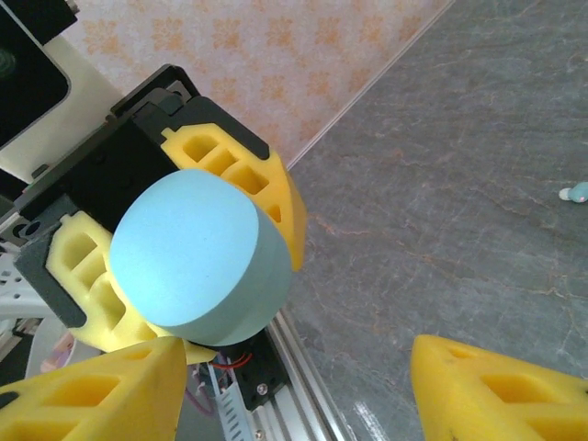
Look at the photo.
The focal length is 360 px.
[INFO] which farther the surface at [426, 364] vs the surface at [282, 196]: the surface at [282, 196]
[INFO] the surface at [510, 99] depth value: 455 mm
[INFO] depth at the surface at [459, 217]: 417 mm
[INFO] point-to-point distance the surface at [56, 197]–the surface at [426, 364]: 134 mm
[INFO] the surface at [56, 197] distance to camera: 130 mm
